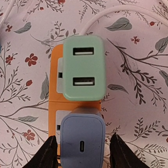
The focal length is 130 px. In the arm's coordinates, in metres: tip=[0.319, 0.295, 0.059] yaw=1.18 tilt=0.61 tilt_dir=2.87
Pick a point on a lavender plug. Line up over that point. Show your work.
Lavender plug: at (82, 138)
Spot straight below the gripper: (83, 141)
Offset right in the picture ≈ 0.001 m
Offset up in the picture ≈ 0.010 m
Picture right, in the arm's axes = (cos(yaw), sin(yaw)) = (cos(1.18), sin(1.18)) = (0.381, 0.925)
Picture up, in the arm's axes = (-sin(yaw), cos(yaw)) = (-0.925, 0.381)
Move = offset right × picture right + offset up × picture up = 0.001 × (0.381, 0.925) + 0.010 × (-0.925, 0.381) = (-0.009, 0.005) m
Target = tip + move = (0.319, 0.295) + (-0.009, 0.005) = (0.310, 0.300) m
Distance to move = √((-0.009)² + 0.005²) = 0.010 m
Lined up already (within 0.02 m)? 0.010 < 0.02, so yes
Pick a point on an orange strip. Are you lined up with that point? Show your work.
Orange strip: at (54, 111)
Spot straight below the gripper: (83, 141)
Offset right in the picture ≈ -0.028 m
Offset up in the picture ≈ 0.022 m
Picture right, in the arm's axes = (cos(yaw), sin(yaw)) = (cos(1.18), sin(1.18)) = (0.381, 0.925)
Picture up, in the arm's axes = (-sin(yaw), cos(yaw)) = (-0.925, 0.381)
Move = offset right × picture right + offset up × picture up = -0.028 × (0.381, 0.925) + 0.022 × (-0.925, 0.381) = (-0.031, -0.018) m
Target = tip + move = (0.319, 0.295) + (-0.031, -0.018) = (0.288, 0.277) m
Distance to move = √((-0.031)² + (-0.018)²) = 0.036 m
Lined up (within 0.02 m)? 0.036 ≥ 0.02, so no
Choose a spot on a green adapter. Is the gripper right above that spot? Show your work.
Green adapter: at (84, 67)
Spot straight below the gripper: (83, 141)
Offset right in the picture ≈ 0.004 m
Offset up in the picture ≈ 0.053 m
Picture right, in the arm's axes = (cos(yaw), sin(yaw)) = (cos(1.18), sin(1.18)) = (0.381, 0.925)
Picture up, in the arm's axes = (-sin(yaw), cos(yaw)) = (-0.925, 0.381)
Move = offset right × picture right + offset up × picture up = 0.004 × (0.381, 0.925) + 0.053 × (-0.925, 0.381) = (-0.048, 0.024) m
Target = tip + move = (0.319, 0.295) + (-0.048, 0.024) = (0.271, 0.319) m
Distance to move = √((-0.048)² + 0.024²) = 0.054 m
Lined up (within 0.02 m)? 0.054 ≥ 0.02, so no
